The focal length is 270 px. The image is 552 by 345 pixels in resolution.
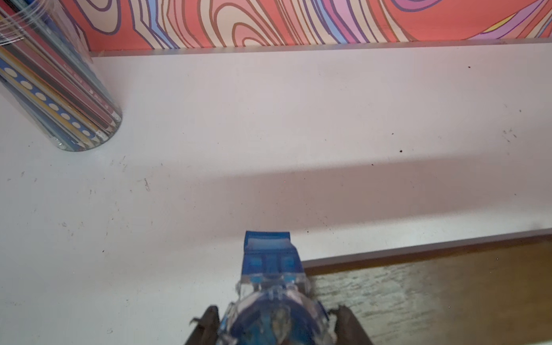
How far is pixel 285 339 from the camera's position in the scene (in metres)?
0.08

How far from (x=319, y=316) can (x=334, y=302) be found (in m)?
0.03

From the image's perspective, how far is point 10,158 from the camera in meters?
0.30

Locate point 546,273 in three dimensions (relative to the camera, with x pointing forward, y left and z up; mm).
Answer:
(128, -129, -45)

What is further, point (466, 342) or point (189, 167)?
point (189, 167)

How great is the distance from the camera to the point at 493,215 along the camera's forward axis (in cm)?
32.0

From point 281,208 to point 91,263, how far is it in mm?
198

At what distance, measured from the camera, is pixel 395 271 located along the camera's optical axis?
121 millimetres

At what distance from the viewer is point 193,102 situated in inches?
14.44

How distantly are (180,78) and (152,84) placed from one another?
39 mm

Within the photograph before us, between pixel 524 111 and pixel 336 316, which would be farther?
pixel 524 111

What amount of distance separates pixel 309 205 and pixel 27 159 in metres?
0.33

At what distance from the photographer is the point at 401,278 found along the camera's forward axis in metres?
0.12

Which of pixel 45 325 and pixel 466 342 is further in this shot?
pixel 45 325

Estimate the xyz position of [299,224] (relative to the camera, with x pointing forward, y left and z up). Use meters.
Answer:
(0.296, -0.026, -0.053)

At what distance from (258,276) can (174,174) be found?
247 millimetres

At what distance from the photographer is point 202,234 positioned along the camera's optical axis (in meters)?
0.28

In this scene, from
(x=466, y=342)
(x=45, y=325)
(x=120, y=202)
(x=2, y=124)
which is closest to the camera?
(x=466, y=342)

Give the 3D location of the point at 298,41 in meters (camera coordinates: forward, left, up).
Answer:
(0.466, -0.040, 0.215)

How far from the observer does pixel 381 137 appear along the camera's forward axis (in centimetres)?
36.4

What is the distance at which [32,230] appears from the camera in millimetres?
270

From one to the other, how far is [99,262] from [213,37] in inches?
13.65

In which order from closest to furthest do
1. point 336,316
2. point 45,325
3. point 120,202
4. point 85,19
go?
point 336,316
point 45,325
point 120,202
point 85,19
